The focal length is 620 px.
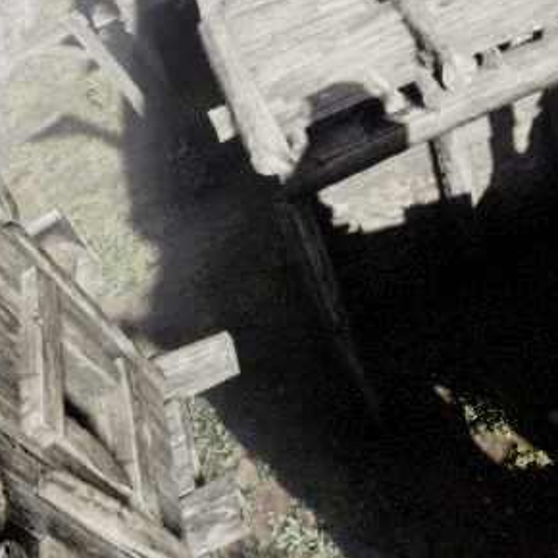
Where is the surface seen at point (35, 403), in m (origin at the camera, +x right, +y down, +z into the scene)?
(-1.27, 0.64, 3.83)

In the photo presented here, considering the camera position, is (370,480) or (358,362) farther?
(370,480)

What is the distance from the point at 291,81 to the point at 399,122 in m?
1.33

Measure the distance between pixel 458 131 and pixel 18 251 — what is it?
6390 millimetres

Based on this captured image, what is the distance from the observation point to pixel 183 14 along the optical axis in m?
20.6

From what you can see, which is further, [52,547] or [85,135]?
[85,135]

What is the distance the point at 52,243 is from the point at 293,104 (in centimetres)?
1173

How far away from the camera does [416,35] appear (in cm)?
649

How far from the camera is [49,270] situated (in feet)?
16.6

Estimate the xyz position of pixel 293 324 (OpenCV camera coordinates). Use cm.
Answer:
(37, 81, 1230)

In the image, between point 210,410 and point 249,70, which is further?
point 210,410

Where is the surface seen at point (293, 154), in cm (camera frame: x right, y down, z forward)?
(17, -132, 646)

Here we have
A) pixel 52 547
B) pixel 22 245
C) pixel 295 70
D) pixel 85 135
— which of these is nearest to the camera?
pixel 52 547

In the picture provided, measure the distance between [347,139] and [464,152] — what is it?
3.44 metres

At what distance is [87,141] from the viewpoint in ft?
61.7

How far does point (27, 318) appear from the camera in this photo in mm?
4295

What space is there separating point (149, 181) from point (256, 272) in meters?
4.91

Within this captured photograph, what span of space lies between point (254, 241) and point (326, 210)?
4.29 meters

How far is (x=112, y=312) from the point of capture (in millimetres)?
14758

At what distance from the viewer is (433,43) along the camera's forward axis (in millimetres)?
6238

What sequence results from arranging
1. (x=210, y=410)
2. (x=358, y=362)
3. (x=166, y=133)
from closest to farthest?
(x=358, y=362) < (x=210, y=410) < (x=166, y=133)

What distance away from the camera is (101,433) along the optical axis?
5001mm

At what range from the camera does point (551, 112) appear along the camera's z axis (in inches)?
359
